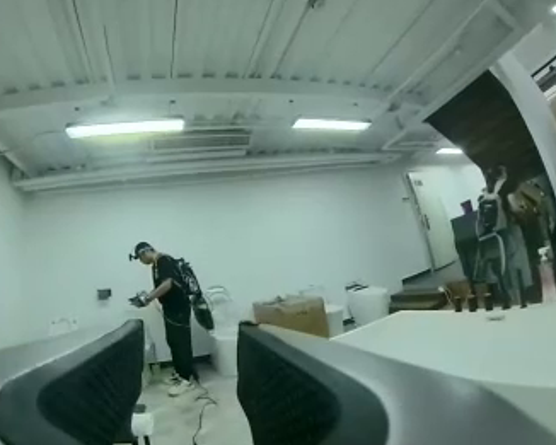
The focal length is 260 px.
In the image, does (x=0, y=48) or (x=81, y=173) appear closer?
(x=0, y=48)

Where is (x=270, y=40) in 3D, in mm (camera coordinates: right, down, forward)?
(20, -1580, 1983)

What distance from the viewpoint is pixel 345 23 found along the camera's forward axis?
79.13 inches

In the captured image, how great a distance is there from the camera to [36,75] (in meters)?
1.344

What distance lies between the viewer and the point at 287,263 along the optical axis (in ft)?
13.009

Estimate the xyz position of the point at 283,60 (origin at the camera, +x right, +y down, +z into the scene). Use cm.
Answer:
(13.5, -155.7, 229.1)

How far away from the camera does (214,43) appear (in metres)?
1.833

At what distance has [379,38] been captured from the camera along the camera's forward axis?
2.303 meters

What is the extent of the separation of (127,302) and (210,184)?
2.046 meters

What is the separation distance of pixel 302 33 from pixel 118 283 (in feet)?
11.612

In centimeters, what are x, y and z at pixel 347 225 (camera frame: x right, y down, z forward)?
(117.5, 6.5, 457.4)

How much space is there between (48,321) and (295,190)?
13.579ft

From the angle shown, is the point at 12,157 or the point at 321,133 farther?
the point at 321,133

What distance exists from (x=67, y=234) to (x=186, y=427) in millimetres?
2789

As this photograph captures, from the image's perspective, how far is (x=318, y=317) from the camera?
3026 mm

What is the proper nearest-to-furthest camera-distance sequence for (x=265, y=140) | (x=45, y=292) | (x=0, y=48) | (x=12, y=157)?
(x=0, y=48) < (x=12, y=157) < (x=45, y=292) < (x=265, y=140)

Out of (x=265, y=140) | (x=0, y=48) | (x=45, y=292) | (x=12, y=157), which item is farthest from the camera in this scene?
(x=265, y=140)

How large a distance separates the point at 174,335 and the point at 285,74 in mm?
2921

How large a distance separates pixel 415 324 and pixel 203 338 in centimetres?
253.6

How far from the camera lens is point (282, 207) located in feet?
13.560

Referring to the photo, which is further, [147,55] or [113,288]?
[113,288]

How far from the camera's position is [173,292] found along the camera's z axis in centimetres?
242.8

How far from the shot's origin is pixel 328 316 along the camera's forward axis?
10.662 feet
